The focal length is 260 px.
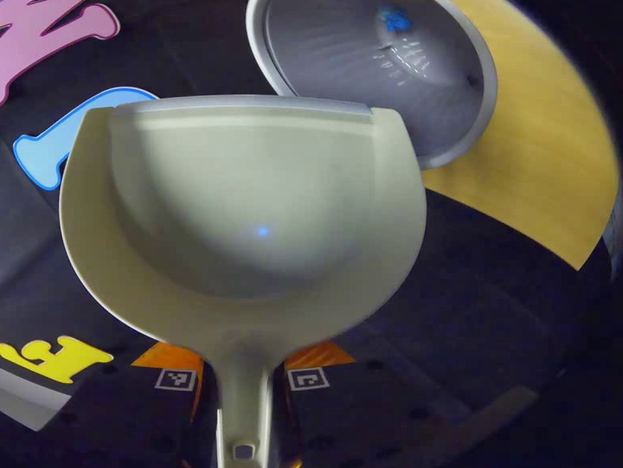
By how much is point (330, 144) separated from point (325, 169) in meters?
0.017

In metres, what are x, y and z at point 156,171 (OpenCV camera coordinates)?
(-0.081, -0.038, 0.113)

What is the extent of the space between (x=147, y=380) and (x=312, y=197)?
123 mm

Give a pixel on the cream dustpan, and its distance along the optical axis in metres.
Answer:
(241, 215), 0.130 metres

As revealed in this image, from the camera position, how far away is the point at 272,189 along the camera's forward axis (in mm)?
131

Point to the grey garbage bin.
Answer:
(370, 55)

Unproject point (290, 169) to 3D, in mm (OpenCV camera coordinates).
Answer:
(-10, -38, 131)

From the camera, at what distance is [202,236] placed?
0.127 m

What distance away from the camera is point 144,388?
53 millimetres

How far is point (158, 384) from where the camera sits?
58 mm

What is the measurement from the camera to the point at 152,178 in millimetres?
113

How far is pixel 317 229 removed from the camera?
0.140 m

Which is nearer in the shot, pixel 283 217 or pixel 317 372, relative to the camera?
pixel 317 372

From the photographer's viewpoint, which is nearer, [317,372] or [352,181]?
[317,372]

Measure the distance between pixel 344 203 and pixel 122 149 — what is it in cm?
13.1

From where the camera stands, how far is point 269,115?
0.119 meters

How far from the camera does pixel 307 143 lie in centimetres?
13.0

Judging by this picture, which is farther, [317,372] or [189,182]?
[189,182]
